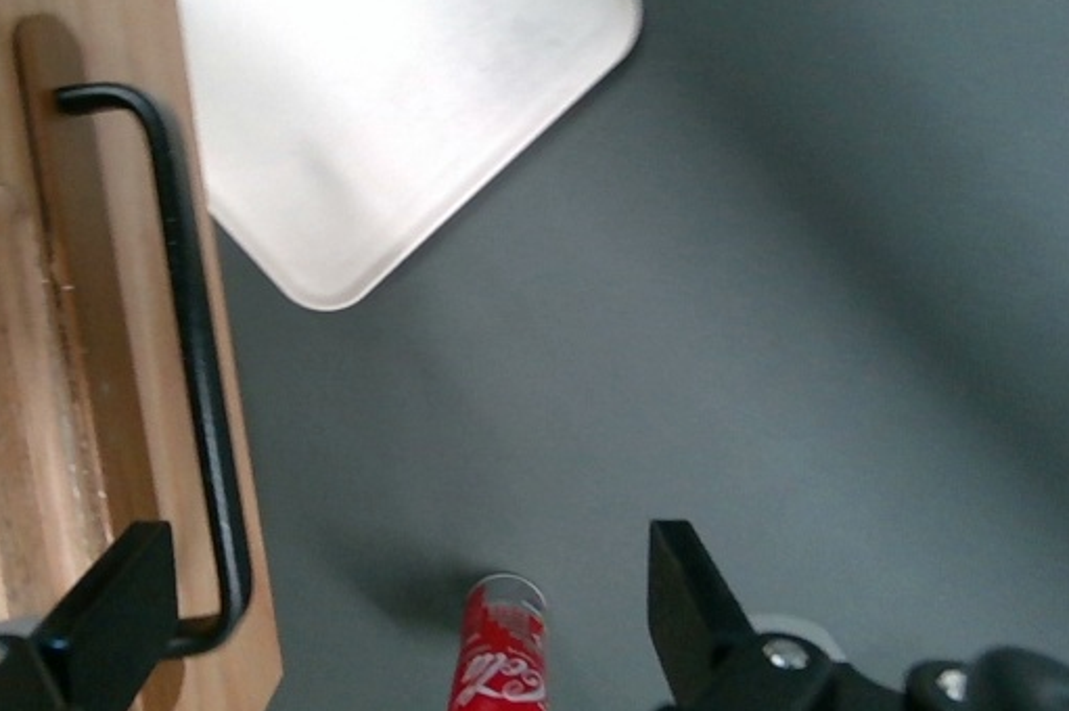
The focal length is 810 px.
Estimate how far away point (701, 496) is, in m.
0.491
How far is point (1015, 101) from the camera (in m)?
0.445
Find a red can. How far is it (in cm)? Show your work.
Position in the image: (498, 678)
Edges: (457, 667), (547, 667)
Size in the image = 547 - 457 = 90 px
Physical size ≈ 4.9 cm
Distance from the camera = focal length * physical size / size in the image = 810 * 4.9 / 90 = 44.1 cm
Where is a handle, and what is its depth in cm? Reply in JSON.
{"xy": [191, 367], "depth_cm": 19.1}
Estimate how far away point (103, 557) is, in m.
0.127
